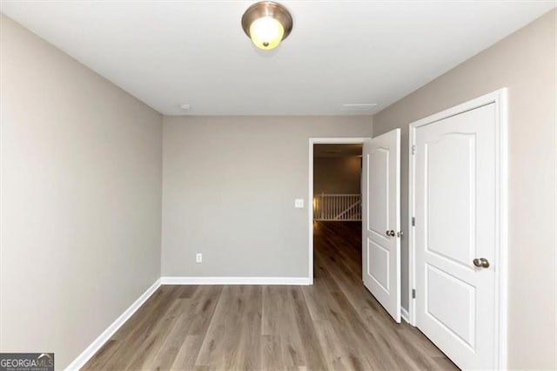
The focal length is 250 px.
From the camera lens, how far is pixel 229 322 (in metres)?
2.55

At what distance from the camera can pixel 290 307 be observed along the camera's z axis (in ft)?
9.40

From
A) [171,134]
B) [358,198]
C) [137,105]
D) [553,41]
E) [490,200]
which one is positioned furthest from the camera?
[358,198]

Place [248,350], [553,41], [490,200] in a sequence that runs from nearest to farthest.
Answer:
1. [553,41]
2. [490,200]
3. [248,350]

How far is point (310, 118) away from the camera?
354 cm

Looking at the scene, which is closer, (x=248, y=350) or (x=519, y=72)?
(x=519, y=72)

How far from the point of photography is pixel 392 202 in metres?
2.65

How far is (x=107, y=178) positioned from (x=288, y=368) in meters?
2.26

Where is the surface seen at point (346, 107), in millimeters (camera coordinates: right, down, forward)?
(857, -977, 3104)

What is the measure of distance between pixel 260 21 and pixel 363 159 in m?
2.60

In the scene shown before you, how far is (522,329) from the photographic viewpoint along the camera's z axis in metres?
1.51

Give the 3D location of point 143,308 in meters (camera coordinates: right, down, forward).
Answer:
(-1.55, 1.41, 2.84)

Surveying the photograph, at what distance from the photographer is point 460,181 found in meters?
1.91

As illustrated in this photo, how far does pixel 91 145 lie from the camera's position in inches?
82.1

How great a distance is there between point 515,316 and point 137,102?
3.78m

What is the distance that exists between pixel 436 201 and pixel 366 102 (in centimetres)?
137

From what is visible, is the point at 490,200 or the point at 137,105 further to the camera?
the point at 137,105

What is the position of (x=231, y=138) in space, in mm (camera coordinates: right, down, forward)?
(-676, -676, 3529)

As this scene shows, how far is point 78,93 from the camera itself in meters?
1.94

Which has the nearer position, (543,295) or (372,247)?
(543,295)

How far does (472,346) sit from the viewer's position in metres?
1.84

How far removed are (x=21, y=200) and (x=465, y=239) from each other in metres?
3.01

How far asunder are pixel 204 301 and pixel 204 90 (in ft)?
7.98
